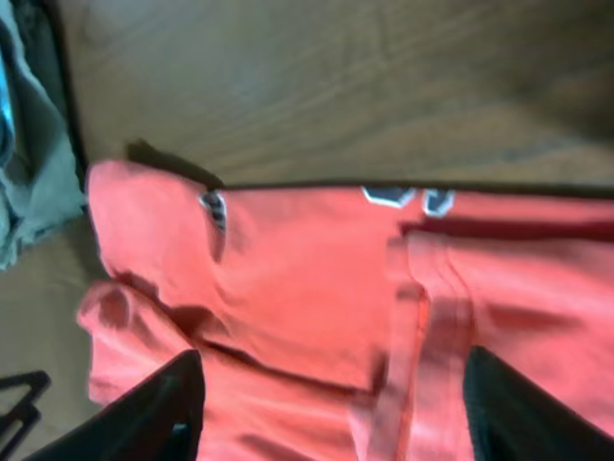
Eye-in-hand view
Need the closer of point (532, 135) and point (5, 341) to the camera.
Pretty sure it's point (532, 135).

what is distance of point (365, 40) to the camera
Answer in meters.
About 0.209 meters from the camera.

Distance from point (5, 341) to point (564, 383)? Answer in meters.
I get 0.860 meters.

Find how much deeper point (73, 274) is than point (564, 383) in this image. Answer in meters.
Depth difference is 0.350 meters.

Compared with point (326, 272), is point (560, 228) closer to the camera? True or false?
true

